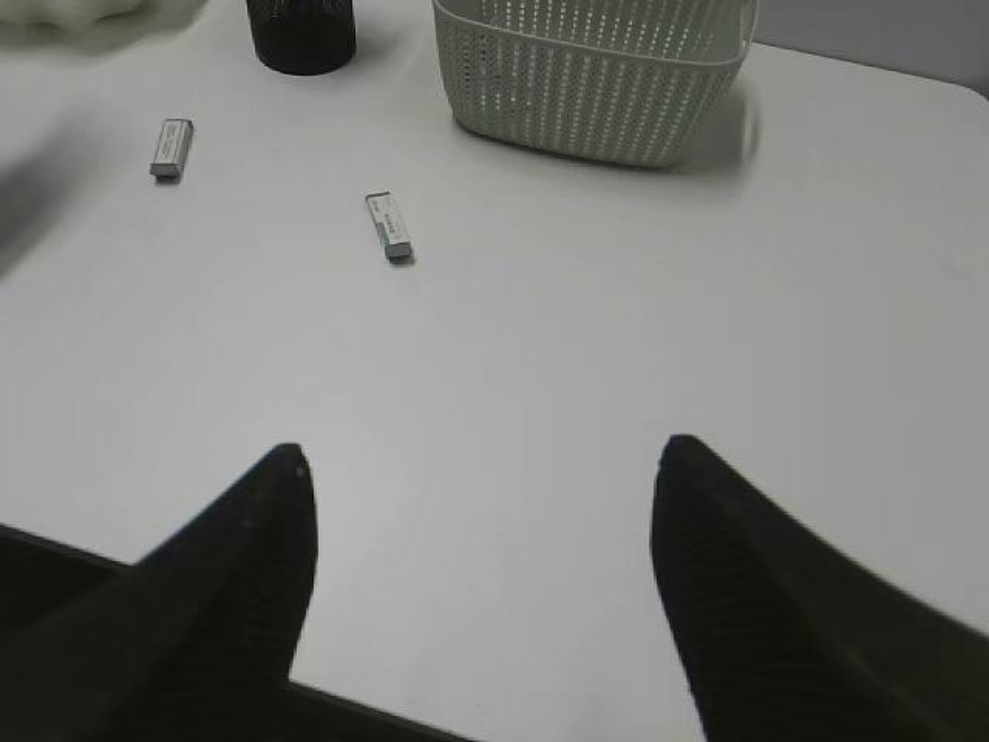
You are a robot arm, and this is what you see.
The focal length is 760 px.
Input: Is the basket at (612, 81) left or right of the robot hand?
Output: right
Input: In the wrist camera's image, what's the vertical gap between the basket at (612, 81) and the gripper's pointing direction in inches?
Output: up by 1.0
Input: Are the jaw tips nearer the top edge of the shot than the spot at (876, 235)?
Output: no
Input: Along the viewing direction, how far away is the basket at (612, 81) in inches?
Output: 18.5
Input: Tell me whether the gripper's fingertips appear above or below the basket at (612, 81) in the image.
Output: below
